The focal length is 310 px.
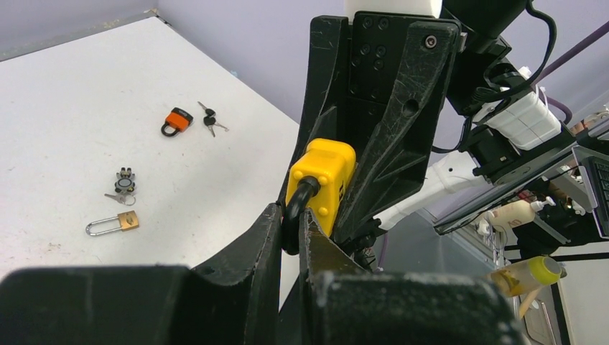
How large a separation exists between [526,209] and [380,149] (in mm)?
1092

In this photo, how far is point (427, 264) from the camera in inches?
31.40

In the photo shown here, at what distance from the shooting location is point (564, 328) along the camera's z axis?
220.7 cm

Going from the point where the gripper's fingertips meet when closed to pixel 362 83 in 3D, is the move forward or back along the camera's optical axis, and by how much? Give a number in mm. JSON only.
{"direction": "forward", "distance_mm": 49}

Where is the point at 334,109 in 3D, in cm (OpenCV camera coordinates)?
(2.0, -4.2, 19.6)

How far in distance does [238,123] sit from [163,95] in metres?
0.180

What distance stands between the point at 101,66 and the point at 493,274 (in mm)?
1112

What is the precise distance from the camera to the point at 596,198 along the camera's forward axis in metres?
0.542

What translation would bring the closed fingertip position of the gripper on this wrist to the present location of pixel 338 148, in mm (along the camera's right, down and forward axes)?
(24, -32, 16)

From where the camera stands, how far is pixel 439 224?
0.877 m

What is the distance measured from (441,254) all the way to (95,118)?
0.882 m

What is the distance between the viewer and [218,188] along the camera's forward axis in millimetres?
642

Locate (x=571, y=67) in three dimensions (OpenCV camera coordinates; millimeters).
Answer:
(556, -225, 636)

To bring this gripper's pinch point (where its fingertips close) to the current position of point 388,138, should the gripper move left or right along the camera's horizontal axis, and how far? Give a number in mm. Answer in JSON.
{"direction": "right", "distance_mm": 50}

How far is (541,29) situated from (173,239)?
80.9 centimetres

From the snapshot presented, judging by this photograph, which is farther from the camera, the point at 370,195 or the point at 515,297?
the point at 515,297

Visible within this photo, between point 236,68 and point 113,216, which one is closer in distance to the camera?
point 113,216

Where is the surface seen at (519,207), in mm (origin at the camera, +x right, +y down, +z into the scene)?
(716, 102, 1015)

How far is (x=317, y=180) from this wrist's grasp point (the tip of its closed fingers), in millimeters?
20

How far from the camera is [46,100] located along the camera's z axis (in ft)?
1.902

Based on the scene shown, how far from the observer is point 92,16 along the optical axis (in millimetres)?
736

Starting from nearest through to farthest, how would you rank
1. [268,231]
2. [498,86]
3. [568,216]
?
[268,231]
[498,86]
[568,216]

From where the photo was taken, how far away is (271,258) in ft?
0.291

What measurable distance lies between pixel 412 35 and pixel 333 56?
46 mm

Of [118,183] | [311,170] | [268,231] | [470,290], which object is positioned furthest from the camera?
[118,183]

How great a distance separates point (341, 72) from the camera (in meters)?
0.192

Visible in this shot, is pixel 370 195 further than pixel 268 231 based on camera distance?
Yes
